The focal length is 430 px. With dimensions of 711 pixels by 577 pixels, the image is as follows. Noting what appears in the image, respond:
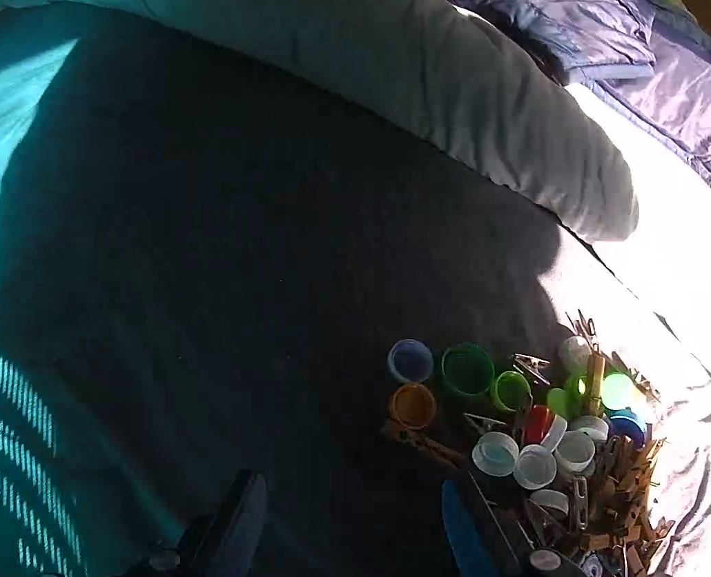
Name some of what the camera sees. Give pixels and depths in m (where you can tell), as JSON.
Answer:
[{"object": "dark jacket", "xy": [697, 82]}, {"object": "grey-white rolled duvet", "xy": [421, 67], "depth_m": 0.355}]

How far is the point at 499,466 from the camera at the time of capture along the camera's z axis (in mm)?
244

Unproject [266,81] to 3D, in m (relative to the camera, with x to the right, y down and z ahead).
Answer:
(-0.091, -0.225, 0.406)

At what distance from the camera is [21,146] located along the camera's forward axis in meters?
0.316

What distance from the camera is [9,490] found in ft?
0.573

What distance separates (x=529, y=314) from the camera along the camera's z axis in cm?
32.3

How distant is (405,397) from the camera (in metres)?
0.260

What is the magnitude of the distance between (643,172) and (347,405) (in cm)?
35.6

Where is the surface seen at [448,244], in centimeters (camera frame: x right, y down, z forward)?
(7.5, -3.7, 33.8)

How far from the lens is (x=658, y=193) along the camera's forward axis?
330mm

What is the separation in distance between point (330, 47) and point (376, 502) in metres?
0.397

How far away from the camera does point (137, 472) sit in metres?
0.201

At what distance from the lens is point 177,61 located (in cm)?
40.7

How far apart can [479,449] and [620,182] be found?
277 millimetres

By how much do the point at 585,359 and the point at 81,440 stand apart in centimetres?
36.7

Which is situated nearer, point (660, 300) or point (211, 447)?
point (211, 447)

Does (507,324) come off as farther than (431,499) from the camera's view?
Yes

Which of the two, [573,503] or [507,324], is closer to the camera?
[573,503]
